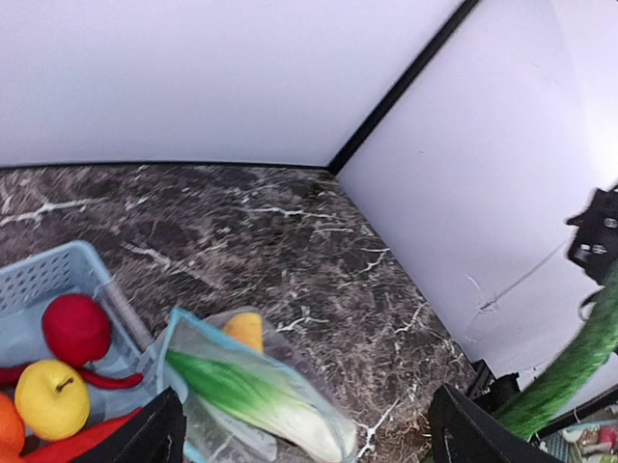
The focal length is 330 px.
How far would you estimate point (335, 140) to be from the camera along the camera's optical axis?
0.925 metres

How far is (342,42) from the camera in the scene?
62.9 cm

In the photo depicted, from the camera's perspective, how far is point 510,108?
66.2 centimetres

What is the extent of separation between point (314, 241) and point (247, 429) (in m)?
0.452

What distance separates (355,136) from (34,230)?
85.0 centimetres

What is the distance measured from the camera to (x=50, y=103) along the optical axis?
378 millimetres

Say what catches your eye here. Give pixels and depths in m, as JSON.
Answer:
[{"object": "black post", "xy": [405, 82], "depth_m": 0.830}]

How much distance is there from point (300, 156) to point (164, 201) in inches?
18.11

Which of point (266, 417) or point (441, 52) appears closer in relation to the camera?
point (266, 417)

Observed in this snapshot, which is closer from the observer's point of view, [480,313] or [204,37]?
[204,37]

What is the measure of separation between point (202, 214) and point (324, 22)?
44.0 cm

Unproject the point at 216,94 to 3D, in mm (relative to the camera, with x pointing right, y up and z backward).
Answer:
(-159, 261, -574)

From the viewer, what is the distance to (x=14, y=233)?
331mm

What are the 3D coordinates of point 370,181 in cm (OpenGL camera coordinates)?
(20.7, 15.2, -96.7)

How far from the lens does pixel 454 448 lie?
0.245 feet

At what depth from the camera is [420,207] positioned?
0.867m

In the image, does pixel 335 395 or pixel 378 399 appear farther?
pixel 378 399

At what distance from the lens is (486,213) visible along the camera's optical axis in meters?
0.740
